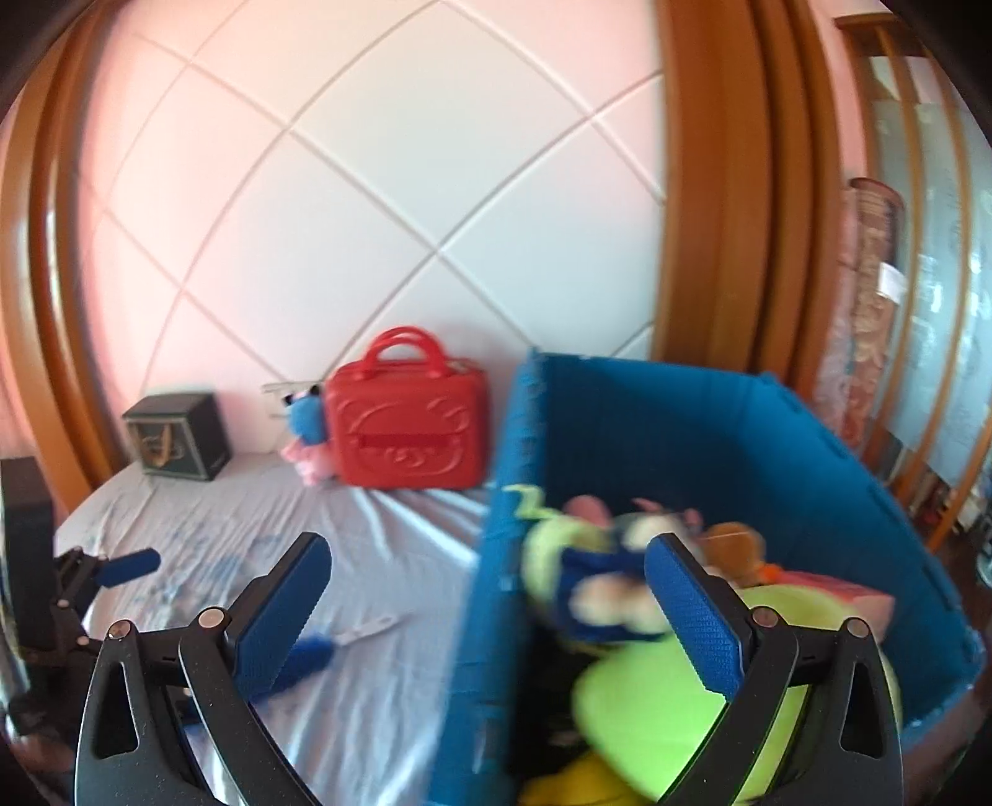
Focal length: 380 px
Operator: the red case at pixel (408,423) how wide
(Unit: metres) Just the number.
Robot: 0.284
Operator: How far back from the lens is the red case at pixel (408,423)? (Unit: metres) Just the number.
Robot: 0.630
